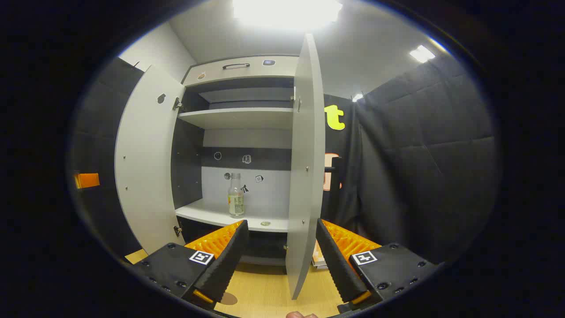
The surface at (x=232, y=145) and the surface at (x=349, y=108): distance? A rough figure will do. Best guess: 1088 mm.
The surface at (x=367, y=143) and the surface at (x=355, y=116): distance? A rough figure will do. Best guess: 326 mm.
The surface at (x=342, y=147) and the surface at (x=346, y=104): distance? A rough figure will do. Best guess: 499 mm.
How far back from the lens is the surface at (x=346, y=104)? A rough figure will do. Depth: 1112 mm.
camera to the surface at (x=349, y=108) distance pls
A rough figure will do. Approximately 1109 mm.
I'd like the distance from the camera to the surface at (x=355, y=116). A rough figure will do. It's about 1086 mm away.
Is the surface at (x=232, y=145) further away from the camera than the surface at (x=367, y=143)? No.
